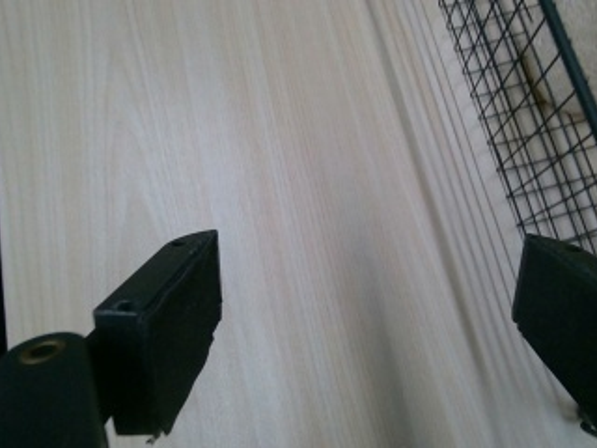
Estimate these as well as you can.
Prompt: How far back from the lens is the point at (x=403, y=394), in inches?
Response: 6.8

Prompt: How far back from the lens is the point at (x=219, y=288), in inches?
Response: 3.8

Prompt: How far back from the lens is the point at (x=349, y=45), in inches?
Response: 8.2

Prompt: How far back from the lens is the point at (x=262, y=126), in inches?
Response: 8.1

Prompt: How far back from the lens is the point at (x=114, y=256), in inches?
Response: 8.0

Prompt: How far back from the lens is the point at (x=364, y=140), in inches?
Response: 7.8

